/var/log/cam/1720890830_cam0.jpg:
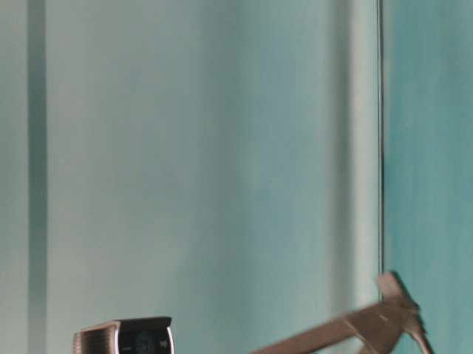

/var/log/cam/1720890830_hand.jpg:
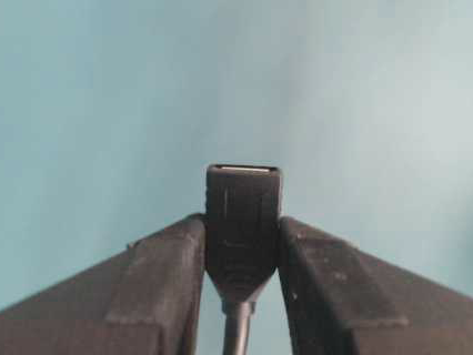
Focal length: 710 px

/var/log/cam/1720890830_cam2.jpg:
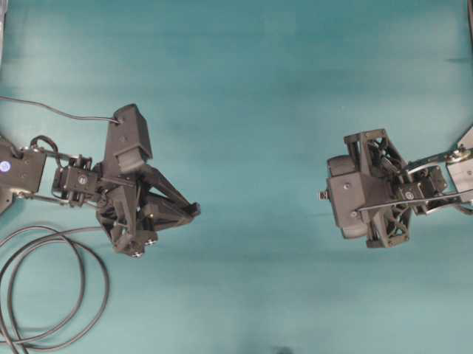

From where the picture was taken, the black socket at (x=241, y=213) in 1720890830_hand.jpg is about 16 cm away.
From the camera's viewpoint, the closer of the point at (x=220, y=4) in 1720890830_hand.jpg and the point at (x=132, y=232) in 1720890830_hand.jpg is the point at (x=132, y=232) in 1720890830_hand.jpg.
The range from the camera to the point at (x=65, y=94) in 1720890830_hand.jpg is 30 cm.
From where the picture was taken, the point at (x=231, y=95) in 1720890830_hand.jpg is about 33 cm away.
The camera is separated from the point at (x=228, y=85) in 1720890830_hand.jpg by 33 cm.
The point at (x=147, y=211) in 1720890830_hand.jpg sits 30 cm from the camera.
